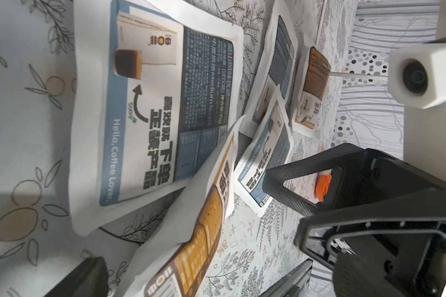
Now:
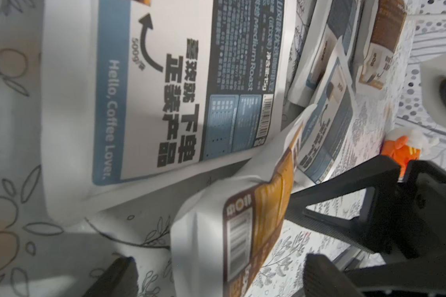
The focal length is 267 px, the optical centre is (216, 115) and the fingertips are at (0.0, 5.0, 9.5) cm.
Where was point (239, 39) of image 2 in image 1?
[200, 90]
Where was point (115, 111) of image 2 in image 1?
[116, 153]
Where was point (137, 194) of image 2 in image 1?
[129, 210]
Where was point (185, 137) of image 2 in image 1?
[163, 165]
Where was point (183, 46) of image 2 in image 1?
[162, 102]
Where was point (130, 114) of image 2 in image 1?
[126, 154]
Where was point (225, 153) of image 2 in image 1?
[191, 174]
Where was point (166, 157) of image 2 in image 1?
[149, 181]
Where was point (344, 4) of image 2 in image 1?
[281, 60]
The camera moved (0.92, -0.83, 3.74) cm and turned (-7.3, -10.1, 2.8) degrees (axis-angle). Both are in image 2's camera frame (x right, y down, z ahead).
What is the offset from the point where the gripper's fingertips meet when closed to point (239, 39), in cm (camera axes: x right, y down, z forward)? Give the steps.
Match in image 1: (200, 90)
Lens distortion: small, but non-square pixels can throw off triangulation
Depth: about 11.2 cm
Right of the camera: about 1.0 cm
Down from the camera: about -3.0 cm
From the fingertips = (right, down, depth) - fingertips = (1.0, -3.0, 11.2) - (0.0, 5.0, 9.5) = (1.0, -8.0, 1.7) cm
Is that point where the fingertips would close? no
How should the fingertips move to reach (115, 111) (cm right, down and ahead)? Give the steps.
Match in image 1: (116, 153)
Lens distortion: small
With the camera's turn undone = (116, 153) rotated by (7.3, 10.1, -2.8) degrees = (169, 121)
Parallax in x = 169 - 115 = 54 px
Pixels from centre = 169 - 216 = -47 px
Depth = (focal length * move right - pixels from centre * move ahead) / parallax = (267 * 0.92 - (-47) * 3.74) / 54 = (245.64 - (-175.78)) / 54 = 421.42 / 54 = 7.8 cm
Right of the camera = (x - centre x) * depth / focal length = (115 - 216) * 7.8 / 267 = -3.0 cm
Down from the camera = (y - centre y) * depth / focal length = (111 - 115) * 7.8 / 267 = -0.1 cm
From the fingertips = (right, down, depth) - fingertips = (-3.0, -0.1, 7.8) - (0.0, 5.0, 9.5) = (-3.0, -5.1, -1.7) cm
Is that point where the fingertips would close? no
